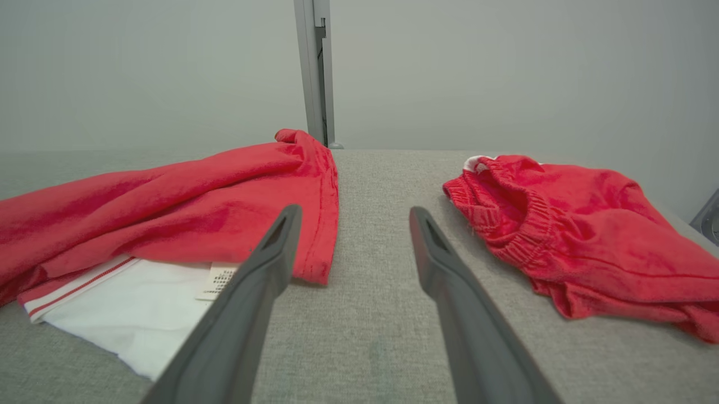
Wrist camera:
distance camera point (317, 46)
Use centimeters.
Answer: 56.9 centimeters.
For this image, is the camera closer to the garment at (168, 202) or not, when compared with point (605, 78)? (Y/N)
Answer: Y.
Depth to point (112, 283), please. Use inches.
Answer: 7.0 inches.
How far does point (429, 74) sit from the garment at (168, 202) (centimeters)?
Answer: 53.3 centimeters.
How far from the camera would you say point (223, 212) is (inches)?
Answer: 8.4 inches.
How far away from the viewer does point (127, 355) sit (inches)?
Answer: 5.6 inches.
